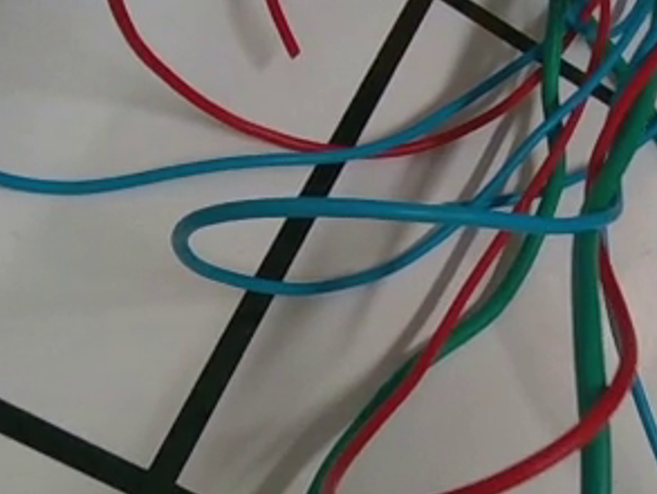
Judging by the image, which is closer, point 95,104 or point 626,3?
point 95,104

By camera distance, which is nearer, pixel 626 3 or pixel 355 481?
pixel 355 481

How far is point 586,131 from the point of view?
6.25 inches

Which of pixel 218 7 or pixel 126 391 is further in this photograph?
pixel 218 7

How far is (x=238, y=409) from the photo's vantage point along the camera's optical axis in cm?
12.4

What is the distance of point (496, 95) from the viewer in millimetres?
157

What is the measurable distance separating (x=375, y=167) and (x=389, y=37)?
0.083ft

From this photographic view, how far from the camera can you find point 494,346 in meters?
0.138

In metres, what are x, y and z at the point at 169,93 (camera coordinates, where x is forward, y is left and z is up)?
(0.140, 0.024, 0.023)

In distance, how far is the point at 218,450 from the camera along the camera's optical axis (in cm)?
12.1

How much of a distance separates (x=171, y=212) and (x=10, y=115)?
26 millimetres

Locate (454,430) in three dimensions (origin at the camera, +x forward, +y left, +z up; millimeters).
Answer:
(131, -19, -27)

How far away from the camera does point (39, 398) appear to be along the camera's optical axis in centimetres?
11.8

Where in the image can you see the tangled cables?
[575,200]

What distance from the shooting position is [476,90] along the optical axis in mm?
155

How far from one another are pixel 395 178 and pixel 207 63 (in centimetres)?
3.4

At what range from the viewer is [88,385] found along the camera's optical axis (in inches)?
4.73
